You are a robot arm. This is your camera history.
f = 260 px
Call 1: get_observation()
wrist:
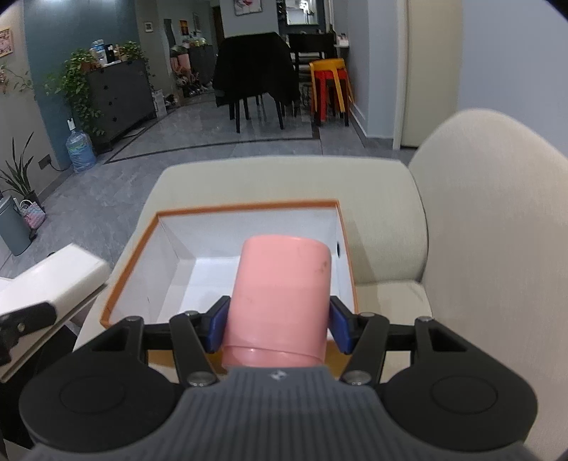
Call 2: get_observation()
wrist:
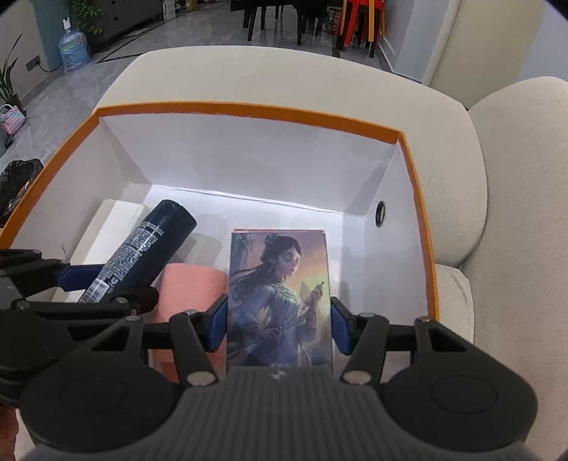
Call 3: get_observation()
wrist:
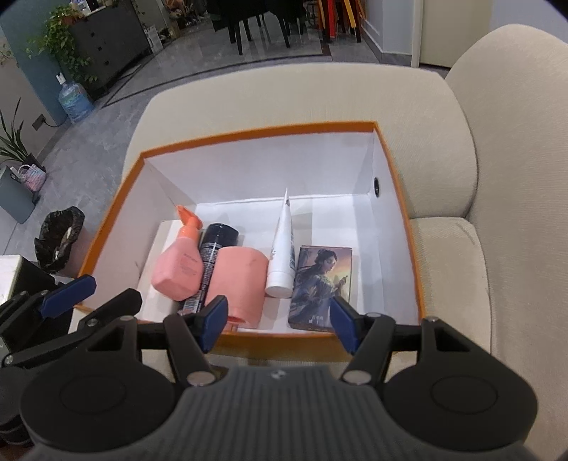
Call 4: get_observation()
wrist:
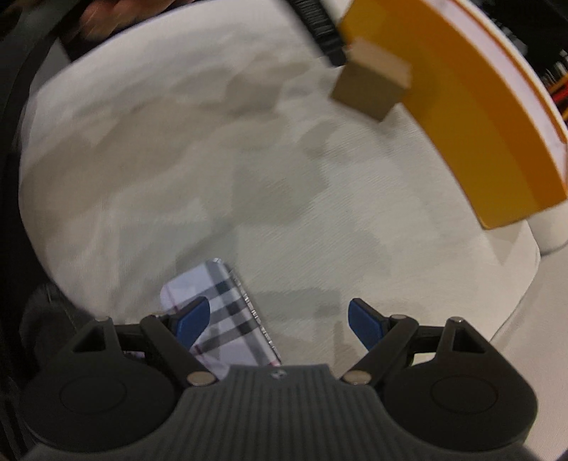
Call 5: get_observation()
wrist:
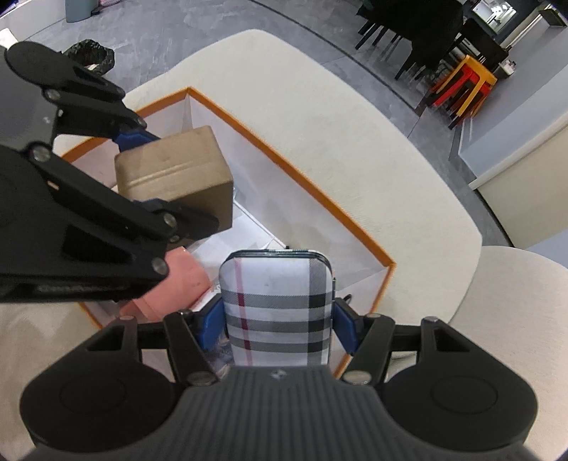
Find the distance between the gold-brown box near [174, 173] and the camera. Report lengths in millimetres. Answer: 127 mm
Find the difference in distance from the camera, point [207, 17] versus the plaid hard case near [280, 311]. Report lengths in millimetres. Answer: 1016 mm
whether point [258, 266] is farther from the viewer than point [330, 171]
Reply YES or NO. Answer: NO
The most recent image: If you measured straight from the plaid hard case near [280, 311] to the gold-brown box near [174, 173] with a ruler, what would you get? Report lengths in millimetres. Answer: 88 mm
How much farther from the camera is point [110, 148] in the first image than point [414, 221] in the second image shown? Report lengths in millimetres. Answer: 2123 mm
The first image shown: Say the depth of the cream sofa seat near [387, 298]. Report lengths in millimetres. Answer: 392 mm
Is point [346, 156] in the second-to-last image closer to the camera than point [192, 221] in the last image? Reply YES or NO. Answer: NO
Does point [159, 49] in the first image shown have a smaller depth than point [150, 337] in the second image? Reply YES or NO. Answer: NO
